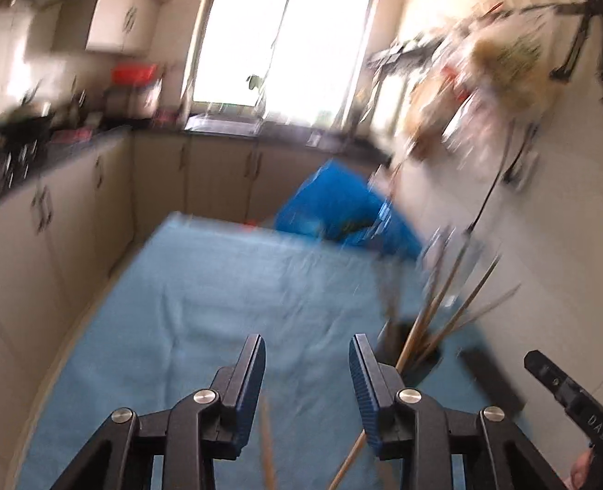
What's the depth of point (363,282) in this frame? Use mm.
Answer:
Estimated at 566 mm.
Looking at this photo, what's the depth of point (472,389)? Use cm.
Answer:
Looks like 36.3 cm.
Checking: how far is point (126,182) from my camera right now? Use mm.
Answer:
Approximately 1379 mm.
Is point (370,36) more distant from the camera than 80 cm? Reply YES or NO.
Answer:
YES
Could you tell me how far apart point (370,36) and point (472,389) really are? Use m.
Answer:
Somewhere around 2.066 m.
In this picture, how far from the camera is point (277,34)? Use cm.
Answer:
Its depth is about 160.4 cm.
